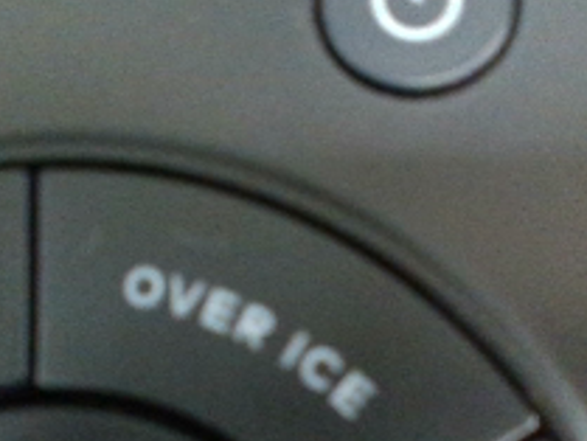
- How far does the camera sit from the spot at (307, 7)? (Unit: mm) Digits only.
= 54
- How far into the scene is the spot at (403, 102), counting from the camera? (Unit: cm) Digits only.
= 5.2
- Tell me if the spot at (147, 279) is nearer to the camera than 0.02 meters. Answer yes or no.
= No.
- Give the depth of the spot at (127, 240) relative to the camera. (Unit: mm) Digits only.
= 50
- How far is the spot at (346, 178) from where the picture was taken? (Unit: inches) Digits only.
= 2.0
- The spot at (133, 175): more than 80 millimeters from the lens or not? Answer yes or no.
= No.
